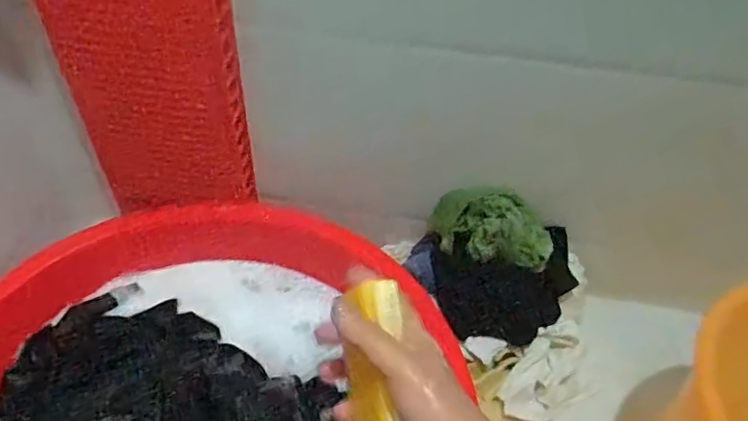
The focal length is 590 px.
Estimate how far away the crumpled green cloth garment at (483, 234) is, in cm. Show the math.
Opposite edges: (428, 220), (553, 243)
Actual size ≈ 16.9 cm
Size in the image = √((553 - 428)² + (243 - 220)²) = 127 px
Distance = focal length · actual size / size in the image = 590 · 16.9 / 127 = 78.5 cm
